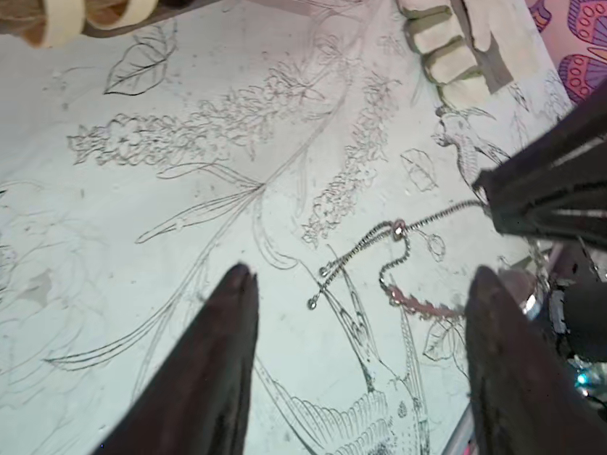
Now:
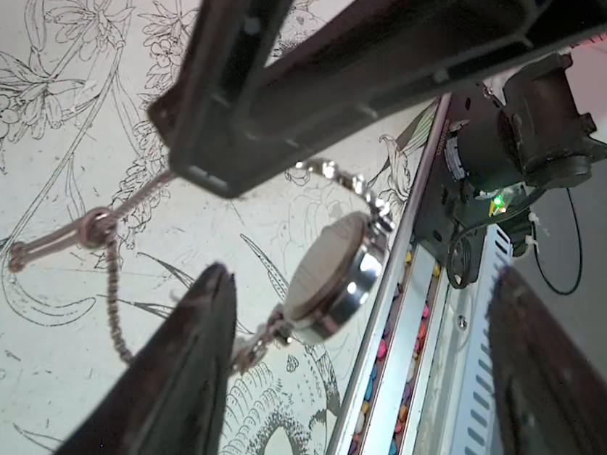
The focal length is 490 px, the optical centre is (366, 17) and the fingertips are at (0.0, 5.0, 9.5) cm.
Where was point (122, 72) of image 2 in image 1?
[346, 103]
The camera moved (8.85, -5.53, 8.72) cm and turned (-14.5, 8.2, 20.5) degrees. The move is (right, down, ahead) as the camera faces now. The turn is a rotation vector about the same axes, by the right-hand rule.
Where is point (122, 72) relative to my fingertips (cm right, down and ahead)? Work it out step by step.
Match in image 1: (346, 103)
Lens distortion: small
Without the rotation = (346, 103) rotated by (14.5, -8.2, -20.5) degrees = (286, -5)
Shift in x = 286 - 122 = 164 px
Pixels from centre = 286 - 366 = -80 px
Depth = (focal length * move right - pixels from centre * move ahead) / shift = (490 * 8.85 - (-80) * 8.72) / 164 = (4336.5 - (-697.6)) / 164 = 5034.1 / 164 = 30.7 cm
Right of the camera ~ -15.3 cm
Down from the camera ~ 3.2 cm
From the fingertips = (right, down, depth) - fingertips = (-15.3, 3.2, 30.7) - (0.0, 5.0, 9.5) = (-15.3, -1.8, 21.2) cm
Is that point where the fingertips would close? no
